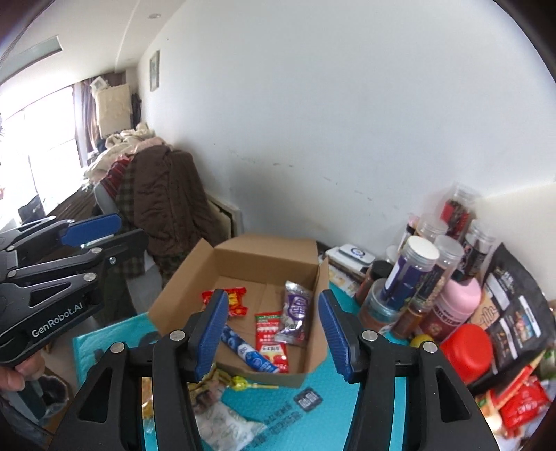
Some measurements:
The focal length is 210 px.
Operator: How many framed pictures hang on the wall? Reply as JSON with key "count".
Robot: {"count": 1}
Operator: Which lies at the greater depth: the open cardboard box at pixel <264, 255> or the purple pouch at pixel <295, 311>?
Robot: The open cardboard box
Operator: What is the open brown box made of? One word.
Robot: Cardboard
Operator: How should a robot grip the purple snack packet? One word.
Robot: Gently
